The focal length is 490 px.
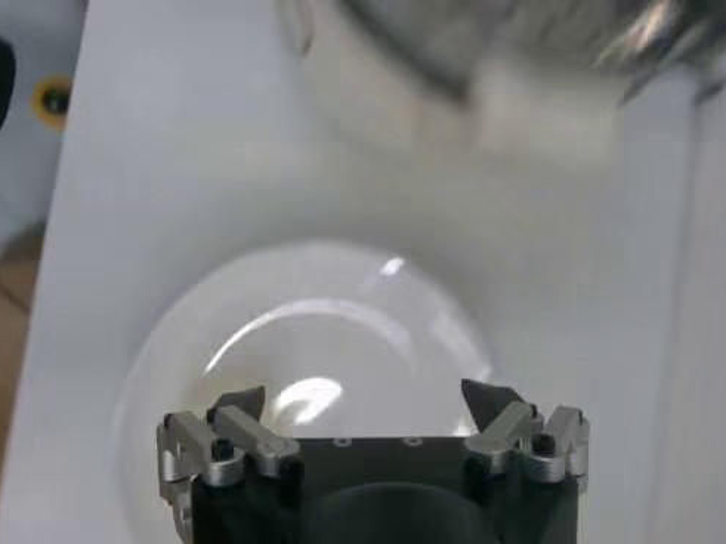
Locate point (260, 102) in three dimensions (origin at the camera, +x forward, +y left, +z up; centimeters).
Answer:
(40.7, 8.6, 14.2)

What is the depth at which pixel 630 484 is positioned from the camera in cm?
49.7

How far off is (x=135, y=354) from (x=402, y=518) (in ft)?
1.017

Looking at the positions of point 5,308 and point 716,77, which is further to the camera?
point 5,308

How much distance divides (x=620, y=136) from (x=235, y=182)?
1.264 feet

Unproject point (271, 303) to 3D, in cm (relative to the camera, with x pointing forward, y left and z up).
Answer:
(39.3, 7.5, -2.6)

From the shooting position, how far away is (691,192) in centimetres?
52.5

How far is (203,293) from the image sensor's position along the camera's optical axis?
368mm

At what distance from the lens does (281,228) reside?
408 millimetres

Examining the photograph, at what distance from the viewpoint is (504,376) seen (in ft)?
1.513

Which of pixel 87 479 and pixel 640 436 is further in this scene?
pixel 640 436

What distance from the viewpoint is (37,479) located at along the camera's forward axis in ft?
1.162

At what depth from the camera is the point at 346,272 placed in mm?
403

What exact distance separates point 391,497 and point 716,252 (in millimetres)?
549

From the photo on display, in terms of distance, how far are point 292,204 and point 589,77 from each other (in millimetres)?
244

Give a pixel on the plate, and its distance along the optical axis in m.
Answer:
(296, 325), 0.403 m

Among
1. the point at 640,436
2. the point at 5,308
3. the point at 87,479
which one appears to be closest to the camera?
the point at 87,479

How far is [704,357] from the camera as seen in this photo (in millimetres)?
525
